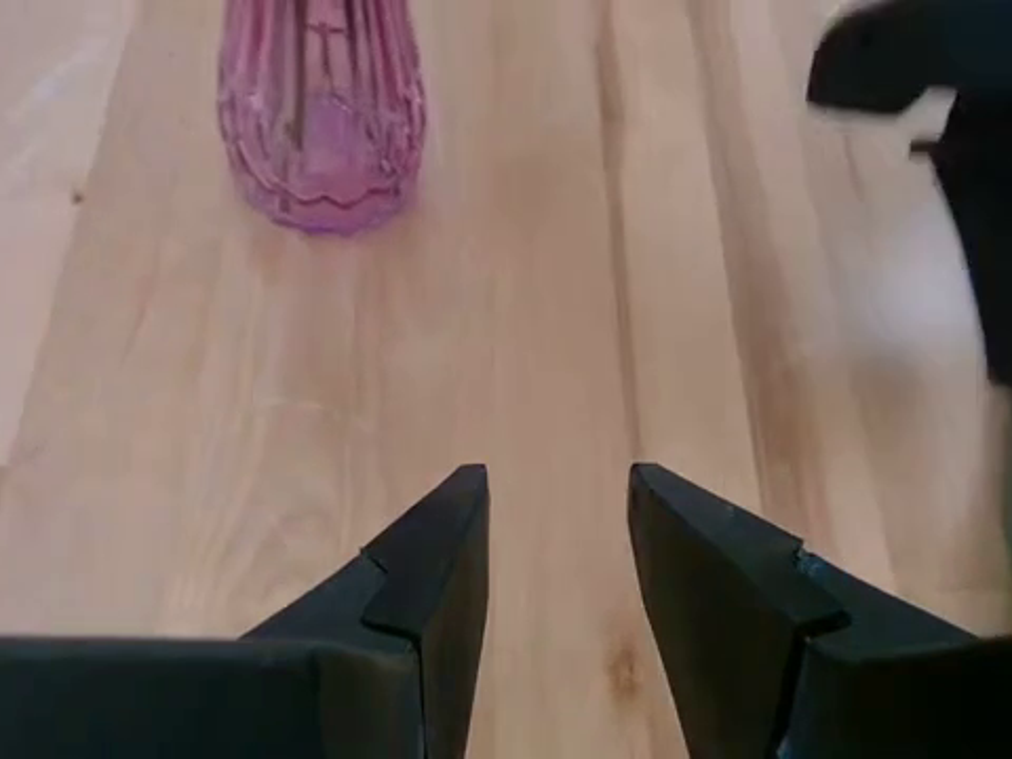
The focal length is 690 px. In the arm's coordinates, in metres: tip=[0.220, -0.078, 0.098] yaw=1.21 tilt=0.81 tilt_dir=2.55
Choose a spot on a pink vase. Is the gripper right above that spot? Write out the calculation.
Pink vase: pixel (323, 83)
Spot straight below the gripper: (444, 600)
Offset right in the image: about -0.050 m
Offset up in the image: about 0.134 m
Image right, in the arm's axes = (cos(yaw), sin(yaw)) = (cos(1.21), sin(1.21)) = (0.353, 0.936)
Image up, in the arm's axes = (-sin(yaw), cos(yaw)) = (-0.936, 0.353)
Move = offset right * image right + offset up * image up = -0.050 * (0.353, 0.936) + 0.134 * (-0.936, 0.353) = (-0.143, 0.001) m
Goal = tip + move = (0.220, -0.078) + (-0.143, 0.001) = (0.077, -0.077) m
Length of the move = sqrt((-0.143)^2 + 0.001^2) = 0.143 m
Lined up (within 0.02 m)? 0.143 >= 0.02, so no
